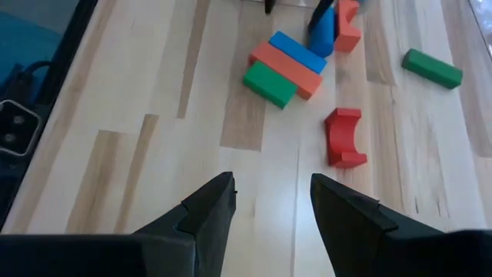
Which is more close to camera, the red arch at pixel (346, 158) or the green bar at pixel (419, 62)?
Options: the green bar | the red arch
the red arch
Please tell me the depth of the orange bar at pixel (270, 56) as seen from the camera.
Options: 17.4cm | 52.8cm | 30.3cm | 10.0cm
30.3cm
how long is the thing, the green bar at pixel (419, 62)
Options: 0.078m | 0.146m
0.078m
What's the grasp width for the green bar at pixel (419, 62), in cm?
2.6cm
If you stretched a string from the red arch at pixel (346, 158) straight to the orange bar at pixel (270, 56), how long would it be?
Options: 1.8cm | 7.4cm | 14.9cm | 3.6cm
14.9cm
